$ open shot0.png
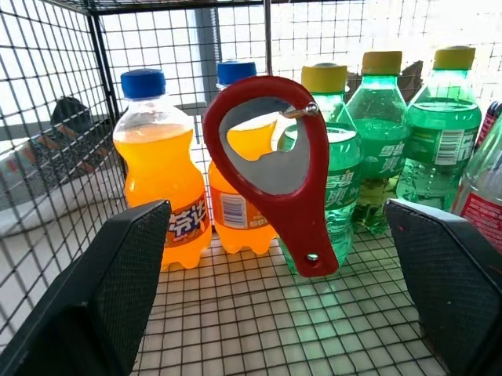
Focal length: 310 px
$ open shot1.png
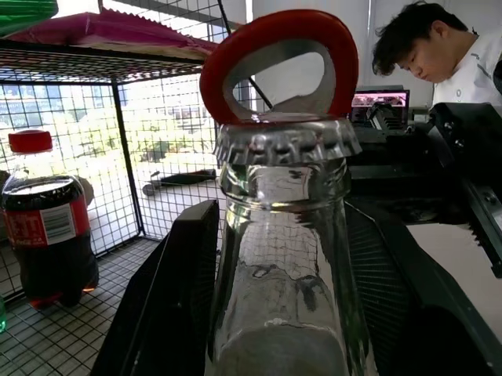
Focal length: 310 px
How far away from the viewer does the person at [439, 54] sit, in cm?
Approximately 98.3 centimeters.
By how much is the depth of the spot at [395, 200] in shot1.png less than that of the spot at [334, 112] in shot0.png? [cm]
9.1 centimeters.
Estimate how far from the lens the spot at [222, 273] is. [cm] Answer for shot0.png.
Approximately 26.4 centimeters.
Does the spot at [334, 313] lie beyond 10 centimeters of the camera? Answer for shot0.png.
Yep.
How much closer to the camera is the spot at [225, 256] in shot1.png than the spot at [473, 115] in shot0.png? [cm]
17.1 centimeters.
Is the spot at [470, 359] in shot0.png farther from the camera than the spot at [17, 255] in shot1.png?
Nope.
